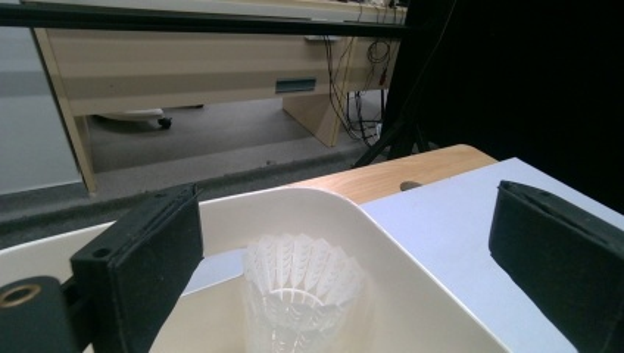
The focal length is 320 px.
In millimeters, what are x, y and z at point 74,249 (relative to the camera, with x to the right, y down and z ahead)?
(-100, 31, 132)

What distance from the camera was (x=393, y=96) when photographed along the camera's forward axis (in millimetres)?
1493

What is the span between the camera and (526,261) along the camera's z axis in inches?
3.21

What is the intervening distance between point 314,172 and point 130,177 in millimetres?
818

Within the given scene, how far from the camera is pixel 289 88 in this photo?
1500mm

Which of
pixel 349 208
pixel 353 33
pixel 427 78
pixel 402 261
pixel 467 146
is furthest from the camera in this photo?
pixel 427 78

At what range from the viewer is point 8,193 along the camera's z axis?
3.658ft

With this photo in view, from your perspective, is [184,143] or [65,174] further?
[184,143]

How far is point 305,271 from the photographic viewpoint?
7.42 inches

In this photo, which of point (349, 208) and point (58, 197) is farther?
point (58, 197)

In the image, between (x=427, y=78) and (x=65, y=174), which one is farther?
(x=427, y=78)

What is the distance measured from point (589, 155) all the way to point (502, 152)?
303 mm

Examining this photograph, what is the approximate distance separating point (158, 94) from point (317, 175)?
2.519 feet

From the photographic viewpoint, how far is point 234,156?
1597 mm

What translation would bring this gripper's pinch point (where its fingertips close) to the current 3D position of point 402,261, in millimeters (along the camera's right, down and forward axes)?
(33, 32, 36)

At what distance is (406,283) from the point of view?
149 mm

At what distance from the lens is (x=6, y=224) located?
106.2cm

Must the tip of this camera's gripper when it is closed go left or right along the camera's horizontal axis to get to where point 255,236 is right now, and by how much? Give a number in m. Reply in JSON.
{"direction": "left", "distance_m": 0.042}

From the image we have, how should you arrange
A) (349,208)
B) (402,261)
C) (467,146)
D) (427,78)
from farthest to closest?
(427,78) → (467,146) → (349,208) → (402,261)

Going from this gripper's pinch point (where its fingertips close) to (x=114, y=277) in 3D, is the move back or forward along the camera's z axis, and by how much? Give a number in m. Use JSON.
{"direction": "back", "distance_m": 0.057}

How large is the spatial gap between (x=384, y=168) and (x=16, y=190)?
130.3cm

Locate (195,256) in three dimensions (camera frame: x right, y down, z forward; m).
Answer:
(-0.033, 0.022, 0.089)

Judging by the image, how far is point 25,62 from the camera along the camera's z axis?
36.86 inches

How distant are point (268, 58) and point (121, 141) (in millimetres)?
849

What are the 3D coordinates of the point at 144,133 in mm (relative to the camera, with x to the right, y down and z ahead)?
(-875, -226, 1659)

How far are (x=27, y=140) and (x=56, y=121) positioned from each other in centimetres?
11.0

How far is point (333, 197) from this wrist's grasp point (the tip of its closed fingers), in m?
0.065
